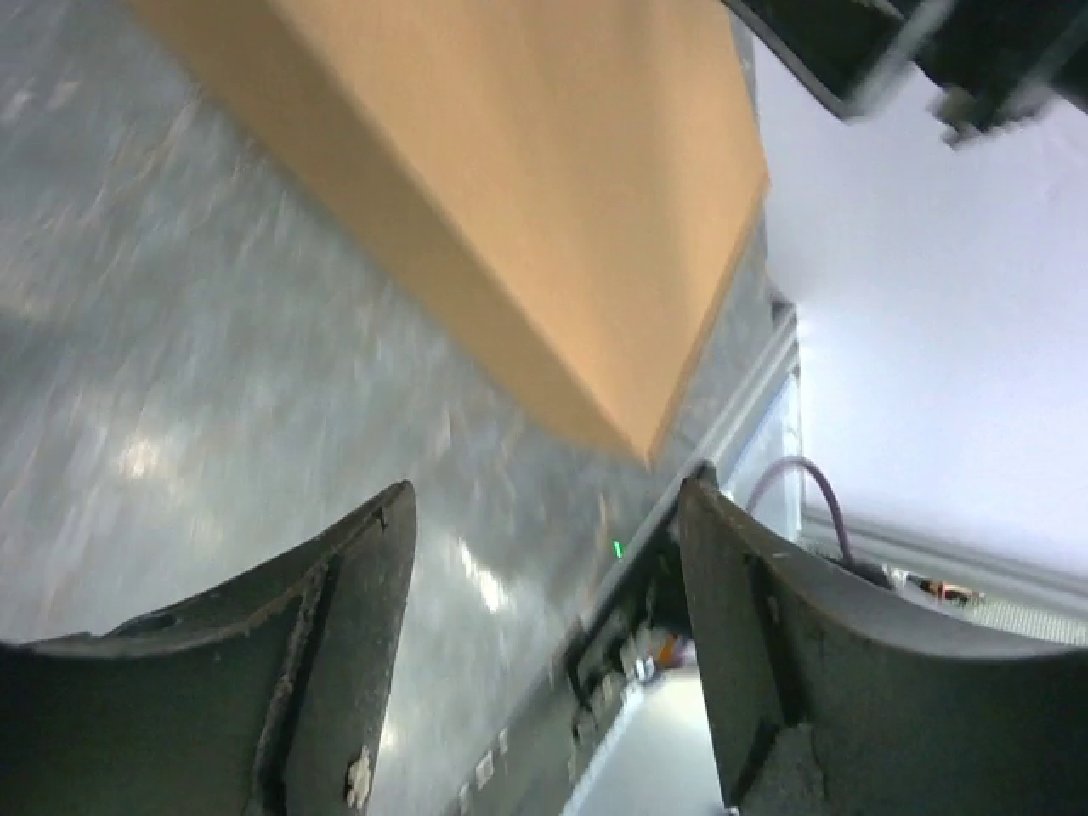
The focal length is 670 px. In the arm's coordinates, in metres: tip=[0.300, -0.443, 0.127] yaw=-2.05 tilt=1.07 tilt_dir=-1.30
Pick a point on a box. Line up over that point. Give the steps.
Box: at (549, 165)
Where the gripper would land: (264, 423)
Offset right in the image ≈ 0.069 m
Offset up in the image ≈ 0.081 m
Image right, in the arm's axes = (cos(yaw), sin(yaw)) = (cos(-2.05), sin(-2.05)) = (-0.461, -0.887)
Image up, in the arm's axes = (-sin(yaw), cos(yaw)) = (0.887, -0.461)
Move = offset right · image right + offset up · image up = 0.069 · (-0.461, -0.887) + 0.081 · (0.887, -0.461) = (0.040, -0.099) m
New position = tip + move = (0.300, -0.443) + (0.040, -0.099) = (0.340, -0.542) m
Length of the move = √(0.040² + (-0.099)²) = 0.107 m
Lined up to begin with (within 0.02 m)? 0.107 ≥ 0.02, so no
